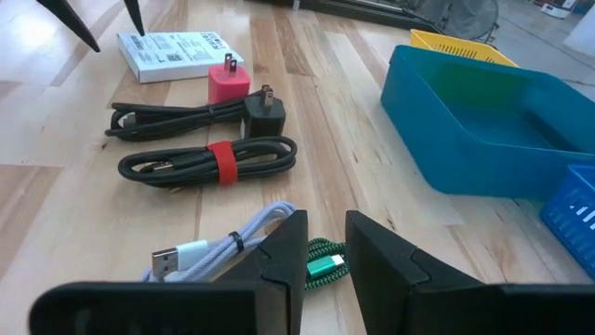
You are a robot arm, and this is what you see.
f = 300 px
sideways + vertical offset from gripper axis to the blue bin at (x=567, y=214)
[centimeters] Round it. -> 22 centimeters right and 7 centimeters down
